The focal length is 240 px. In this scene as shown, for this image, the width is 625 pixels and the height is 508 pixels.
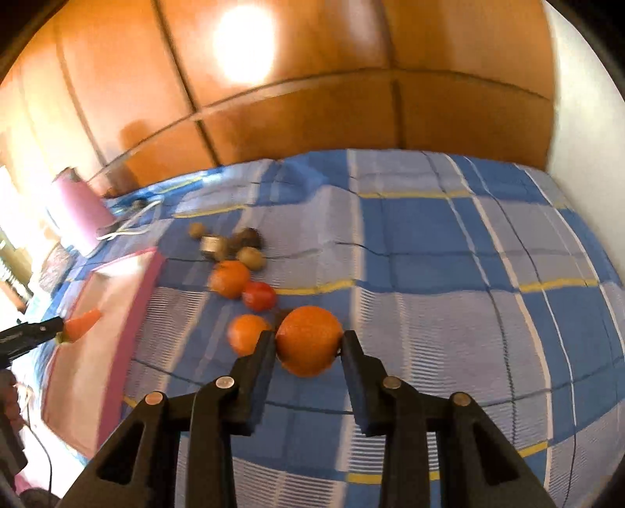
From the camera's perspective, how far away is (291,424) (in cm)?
14.7

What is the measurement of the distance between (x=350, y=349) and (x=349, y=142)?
417 millimetres

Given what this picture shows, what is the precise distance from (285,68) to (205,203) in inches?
11.35

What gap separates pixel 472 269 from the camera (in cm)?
19.8

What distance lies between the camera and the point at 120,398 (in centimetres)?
16.9

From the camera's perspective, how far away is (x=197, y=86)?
0.330 m

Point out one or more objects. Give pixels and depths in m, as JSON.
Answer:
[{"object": "kiwi", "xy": [251, 258], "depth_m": 0.253}, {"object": "red tomato", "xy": [259, 296], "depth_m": 0.215}]

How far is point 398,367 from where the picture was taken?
155 millimetres

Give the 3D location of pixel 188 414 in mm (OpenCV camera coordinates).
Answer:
(-40, 48, 64)

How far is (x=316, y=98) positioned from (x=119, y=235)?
52.8cm

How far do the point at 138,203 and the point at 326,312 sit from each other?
673mm

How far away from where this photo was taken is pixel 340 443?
13.1cm

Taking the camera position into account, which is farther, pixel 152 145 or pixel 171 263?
pixel 152 145

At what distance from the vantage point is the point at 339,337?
11.8cm

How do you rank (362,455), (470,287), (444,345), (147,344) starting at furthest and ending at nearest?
1. (147,344)
2. (470,287)
3. (444,345)
4. (362,455)

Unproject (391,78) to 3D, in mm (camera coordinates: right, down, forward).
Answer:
(145, -332, 292)

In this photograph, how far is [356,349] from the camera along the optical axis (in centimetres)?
10.0

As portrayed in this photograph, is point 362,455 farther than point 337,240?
No
